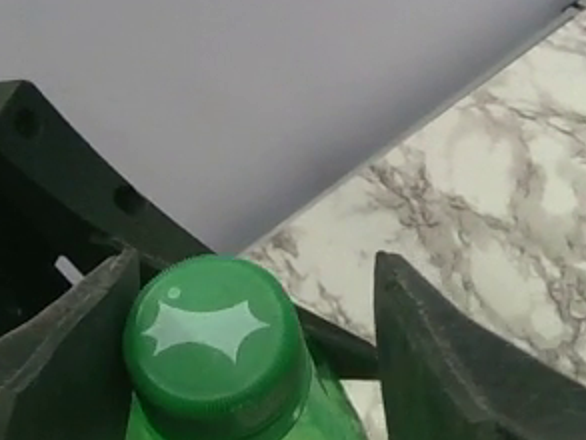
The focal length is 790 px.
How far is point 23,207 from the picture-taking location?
19.7 centimetres

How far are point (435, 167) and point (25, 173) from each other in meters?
0.627

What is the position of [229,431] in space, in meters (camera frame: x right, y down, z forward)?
(-0.010, 0.033, 0.125)

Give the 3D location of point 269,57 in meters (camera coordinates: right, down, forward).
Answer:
(-0.022, -0.149, 0.707)

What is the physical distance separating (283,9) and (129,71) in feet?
0.489

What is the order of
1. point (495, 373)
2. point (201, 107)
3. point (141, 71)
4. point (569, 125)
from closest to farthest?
point (495, 373) < point (141, 71) < point (201, 107) < point (569, 125)

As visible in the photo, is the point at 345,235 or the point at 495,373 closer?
the point at 495,373

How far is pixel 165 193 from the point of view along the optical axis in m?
0.734

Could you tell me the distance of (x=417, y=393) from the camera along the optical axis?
0.096 m

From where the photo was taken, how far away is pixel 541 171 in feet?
2.398

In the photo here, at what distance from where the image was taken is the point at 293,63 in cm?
72.7

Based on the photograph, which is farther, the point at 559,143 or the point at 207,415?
the point at 559,143

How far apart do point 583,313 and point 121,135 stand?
411 millimetres

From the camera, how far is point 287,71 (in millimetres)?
728

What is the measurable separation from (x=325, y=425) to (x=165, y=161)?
56.8cm

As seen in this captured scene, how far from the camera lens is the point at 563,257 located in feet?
2.205

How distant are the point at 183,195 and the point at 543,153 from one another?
34.4cm

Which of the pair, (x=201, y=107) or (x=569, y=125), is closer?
(x=201, y=107)

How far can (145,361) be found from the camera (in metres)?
0.125

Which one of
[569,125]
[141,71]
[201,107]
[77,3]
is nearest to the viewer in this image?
[77,3]

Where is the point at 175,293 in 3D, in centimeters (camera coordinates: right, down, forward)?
(-2.0, 1.2, 13.1)

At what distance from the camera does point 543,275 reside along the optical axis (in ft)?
2.191

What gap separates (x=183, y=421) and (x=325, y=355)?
8.7cm
